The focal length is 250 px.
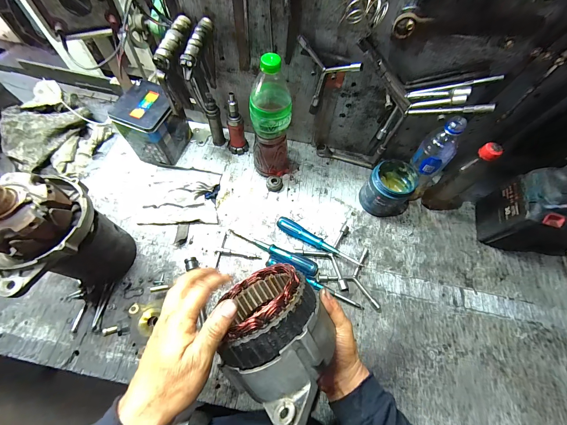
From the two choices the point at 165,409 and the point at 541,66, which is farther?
the point at 541,66

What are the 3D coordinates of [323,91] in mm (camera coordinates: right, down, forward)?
(81, -246, 501)

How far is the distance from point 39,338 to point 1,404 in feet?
3.954

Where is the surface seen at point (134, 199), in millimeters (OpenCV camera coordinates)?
(-335, -28, 557)

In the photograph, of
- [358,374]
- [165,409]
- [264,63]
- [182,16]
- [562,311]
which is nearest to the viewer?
[165,409]

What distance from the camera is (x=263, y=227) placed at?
1.790 ft

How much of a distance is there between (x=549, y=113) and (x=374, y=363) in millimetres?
543

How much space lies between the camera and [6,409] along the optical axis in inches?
42.57

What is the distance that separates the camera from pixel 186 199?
1.796 feet

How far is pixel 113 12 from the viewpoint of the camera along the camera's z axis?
41.8cm

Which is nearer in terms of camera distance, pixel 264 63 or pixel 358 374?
pixel 358 374

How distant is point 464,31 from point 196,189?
1.801ft

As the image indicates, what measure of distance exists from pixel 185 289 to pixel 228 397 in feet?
0.801

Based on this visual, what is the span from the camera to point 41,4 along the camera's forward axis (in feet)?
1.247

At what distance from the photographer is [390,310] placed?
0.485m

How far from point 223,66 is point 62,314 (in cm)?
56.0

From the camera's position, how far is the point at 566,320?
0.499 m

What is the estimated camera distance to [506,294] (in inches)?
20.23

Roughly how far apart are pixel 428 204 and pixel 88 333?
0.739 meters

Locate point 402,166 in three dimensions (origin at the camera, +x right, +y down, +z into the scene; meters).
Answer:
(0.255, -0.100, 0.531)

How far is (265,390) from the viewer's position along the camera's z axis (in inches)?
10.32

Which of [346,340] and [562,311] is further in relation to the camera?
[562,311]

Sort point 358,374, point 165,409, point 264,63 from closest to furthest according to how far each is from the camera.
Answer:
point 165,409
point 358,374
point 264,63
